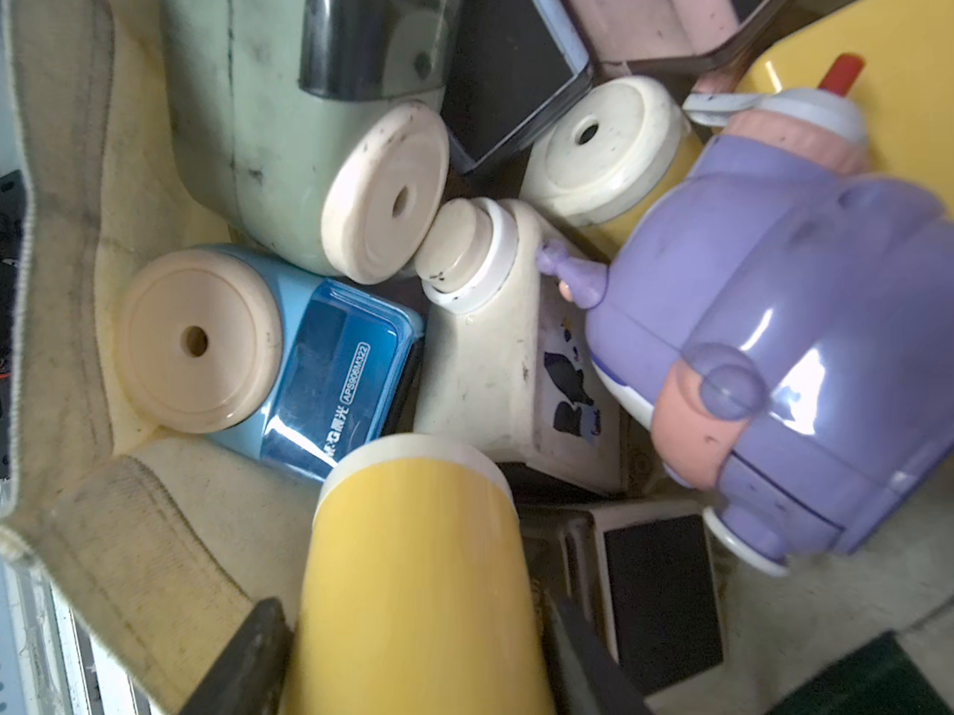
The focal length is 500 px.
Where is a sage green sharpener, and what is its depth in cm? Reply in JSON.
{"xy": [307, 15], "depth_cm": 10.4}
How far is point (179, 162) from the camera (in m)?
0.145
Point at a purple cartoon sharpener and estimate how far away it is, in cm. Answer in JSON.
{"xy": [813, 331], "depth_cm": 9.3}
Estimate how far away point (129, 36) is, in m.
0.126
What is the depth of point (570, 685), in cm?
8.0
